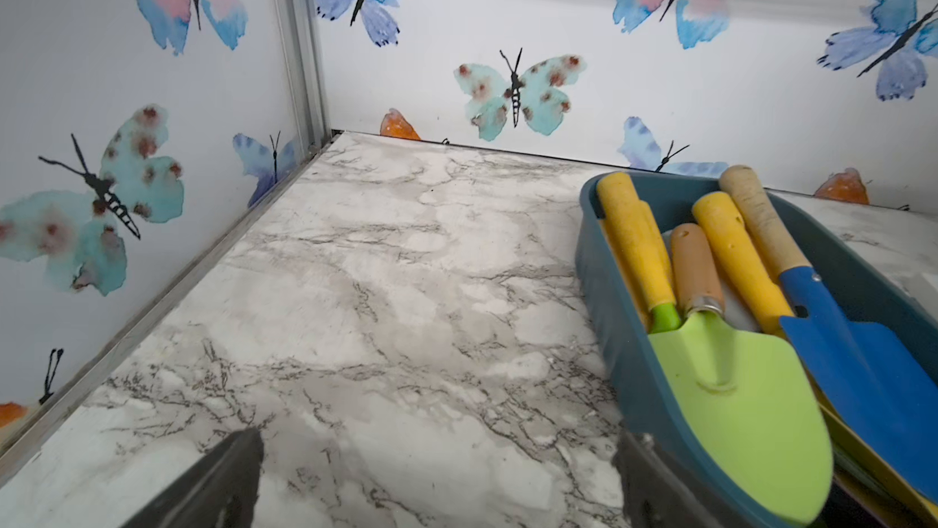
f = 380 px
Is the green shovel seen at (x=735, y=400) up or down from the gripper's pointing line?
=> down
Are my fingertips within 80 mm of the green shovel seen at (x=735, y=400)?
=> no
